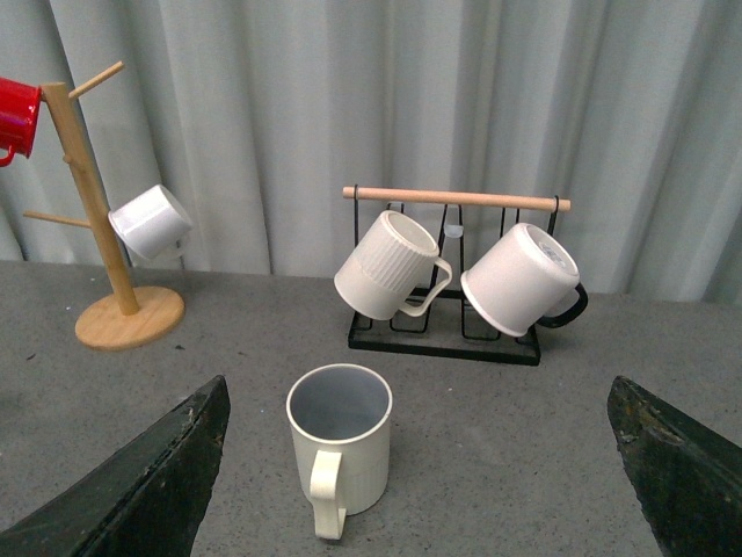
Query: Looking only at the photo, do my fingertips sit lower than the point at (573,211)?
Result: Yes
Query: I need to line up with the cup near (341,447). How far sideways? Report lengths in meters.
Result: Left: 0.030 m
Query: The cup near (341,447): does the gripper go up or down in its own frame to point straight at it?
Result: Down
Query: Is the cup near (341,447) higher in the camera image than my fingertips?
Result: No
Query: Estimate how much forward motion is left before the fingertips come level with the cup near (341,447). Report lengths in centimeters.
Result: 14.6 cm
